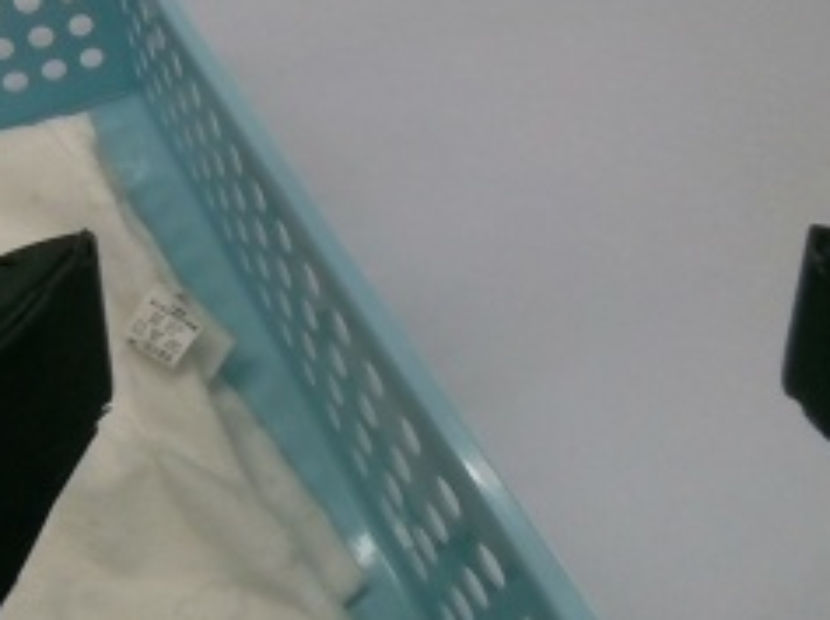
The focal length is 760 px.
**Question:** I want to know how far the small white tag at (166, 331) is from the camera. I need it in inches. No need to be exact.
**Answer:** 8 inches

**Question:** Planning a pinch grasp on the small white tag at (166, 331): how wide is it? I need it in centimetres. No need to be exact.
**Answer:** 2 centimetres

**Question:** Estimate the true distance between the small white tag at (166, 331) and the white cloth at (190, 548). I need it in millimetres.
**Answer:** 58 millimetres

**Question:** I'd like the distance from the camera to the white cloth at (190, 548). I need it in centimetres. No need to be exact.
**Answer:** 19 centimetres

